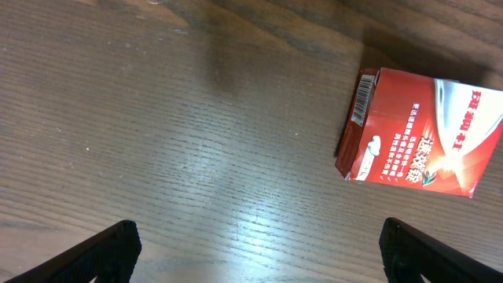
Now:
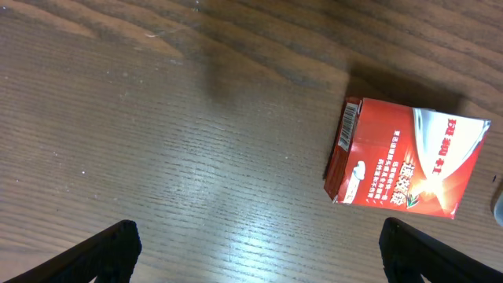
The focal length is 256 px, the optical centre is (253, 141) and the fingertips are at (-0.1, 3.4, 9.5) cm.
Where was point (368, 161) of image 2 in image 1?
[384, 136]
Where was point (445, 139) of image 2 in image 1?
[468, 113]
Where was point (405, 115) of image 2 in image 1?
[426, 86]
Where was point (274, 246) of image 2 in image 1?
[282, 225]
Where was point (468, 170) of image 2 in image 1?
[491, 145]
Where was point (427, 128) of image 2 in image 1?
[449, 101]
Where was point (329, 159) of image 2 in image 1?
[341, 135]
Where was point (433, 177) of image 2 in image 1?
[452, 153]
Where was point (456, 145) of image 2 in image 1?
[479, 119]
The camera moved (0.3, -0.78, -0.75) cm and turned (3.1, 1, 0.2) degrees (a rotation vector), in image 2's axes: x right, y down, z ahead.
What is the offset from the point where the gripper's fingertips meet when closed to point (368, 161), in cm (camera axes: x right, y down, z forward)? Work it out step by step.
Match in image 1: (384, 136)
Lens distortion: small
Corrected for the turn = (384, 136) rotated by (-3.1, -1, -0.2) degrees = (378, 149)
Shift in y = 149 − 161 = -12 px
Pixels from centre = 149 − 141 = 8 px
Depth = (focal length × move down − pixels from centre × move ahead) / shift = (256 × (-0.78) − 8 × (-0.75)) / (-12) = (-199.68 − (-6)) / (-12) = -193.68 / (-12) = 16.1 cm
Right of the camera = (x − centre x) × depth / focal length = (368 − 253) × 16.1 / 256 = 7.2 cm
Down from the camera = (y − centre y) × depth / focal length = (161 − 141) × 16.1 / 256 = 1.3 cm
Offset = (right, down, depth) − fingertips = (7.2, 1.3, 16.1) − (-0.1, 3.4, 9.5) = (7.3, -2.1, 6.6) cm
Between the fingers? no
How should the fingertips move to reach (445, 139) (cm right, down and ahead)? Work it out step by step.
Match in image 1: (468, 113)
Lens distortion: small
Corrected for the turn = (468, 113) rotated by (-3.1, -1, -0.2) degrees = (459, 127)
Shift in x = 459 − 445 = 14 px
Pixels from centre = 459 − 253 = 206 px
Depth = (focal length × move right − pixels from centre × move ahead) / shift = (256 × 0.3 − 206 × (-0.75)) / 14 = (76.8 − (-154.5)) / 14 = 231.3 / 14 = 16.5 cm
Right of the camera = (x − centre x) × depth / focal length = (445 − 253) × 16.5 / 256 = 12.4 cm
Down from the camera = (y − centre y) × depth / focal length = (139 − 141) × 16.5 / 256 = -0.1 cm
Offset = (right, down, depth) − fingertips = (12.4, -0.1, 16.5) − (-0.1, 3.4, 9.5) = (12.5, -3.5, 7.0) cm
Between the fingers? no
